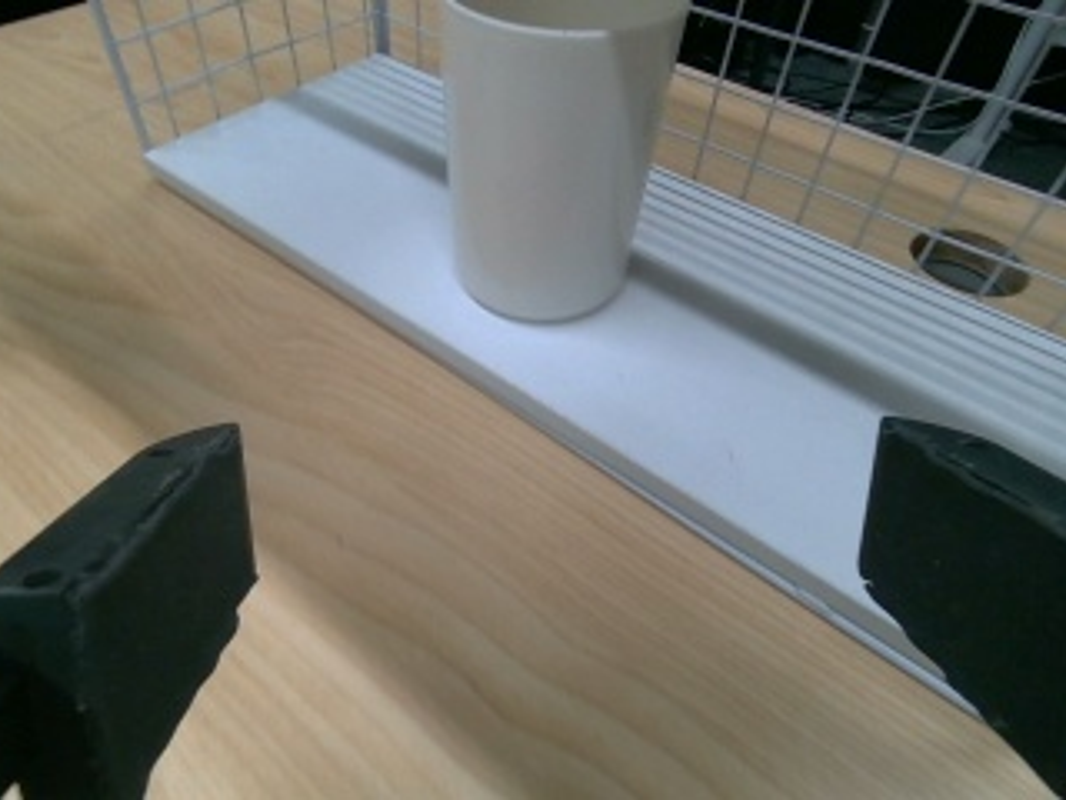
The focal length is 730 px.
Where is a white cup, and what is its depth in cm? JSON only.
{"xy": [557, 65], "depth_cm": 18.8}
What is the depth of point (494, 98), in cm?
20.0
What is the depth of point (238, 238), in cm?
31.9
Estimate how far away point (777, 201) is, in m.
0.348
